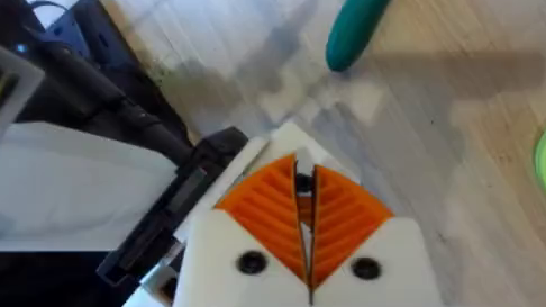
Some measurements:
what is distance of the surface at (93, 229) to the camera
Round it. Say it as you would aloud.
twenty centimetres
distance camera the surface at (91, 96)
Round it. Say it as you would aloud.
twenty-three centimetres
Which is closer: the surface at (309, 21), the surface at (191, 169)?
the surface at (191, 169)
